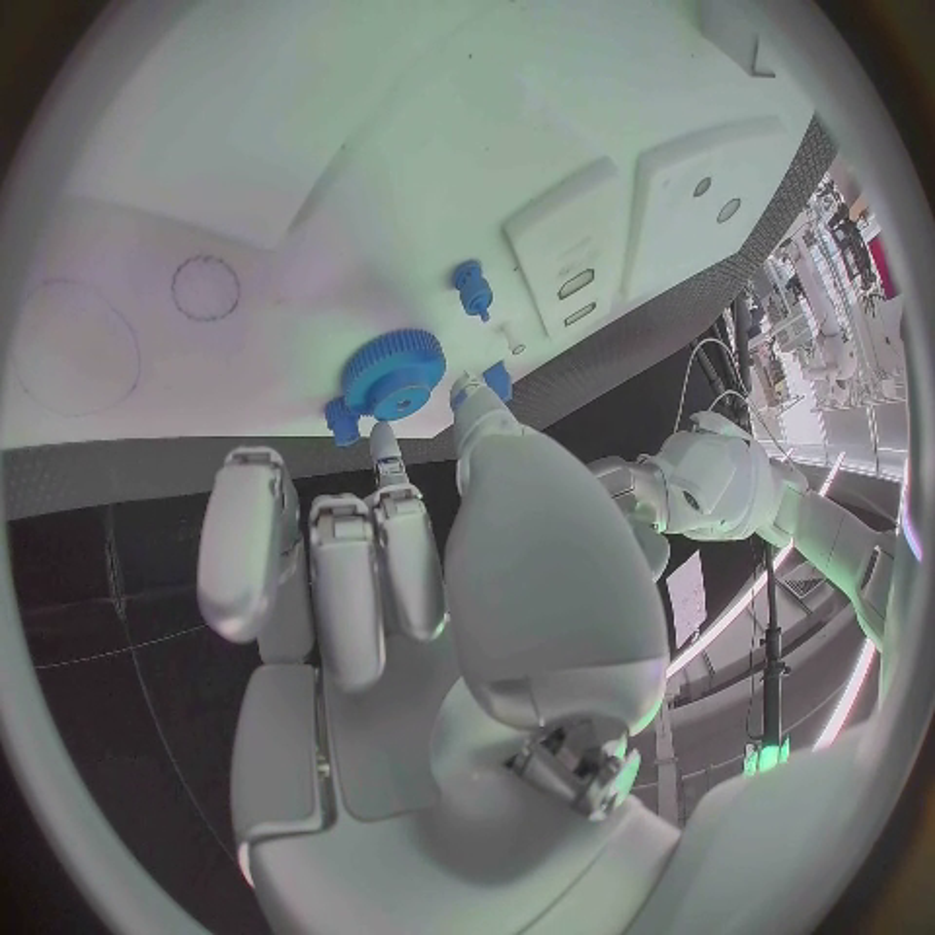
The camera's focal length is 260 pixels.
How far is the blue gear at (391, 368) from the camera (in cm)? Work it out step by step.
Actual span ≈ 4.2 cm
Edges: (383, 336), (403, 416)
Span in the image = √((403 − 383)² + (416 − 336)²) = 82 px
Depth = focal length × actual span ÷ span in the image = 260 × 4.2 ÷ 82 = 13.3 cm
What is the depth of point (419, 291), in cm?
10.4
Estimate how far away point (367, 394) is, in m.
0.13
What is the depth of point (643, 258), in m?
0.12
